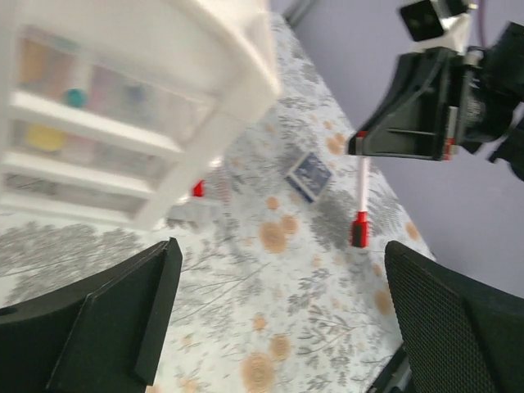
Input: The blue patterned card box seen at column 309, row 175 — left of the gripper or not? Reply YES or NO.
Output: NO
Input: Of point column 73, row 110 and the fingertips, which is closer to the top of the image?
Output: point column 73, row 110
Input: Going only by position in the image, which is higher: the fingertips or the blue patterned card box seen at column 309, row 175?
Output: the blue patterned card box seen at column 309, row 175
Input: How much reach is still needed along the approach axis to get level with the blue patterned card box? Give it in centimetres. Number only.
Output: 31.5
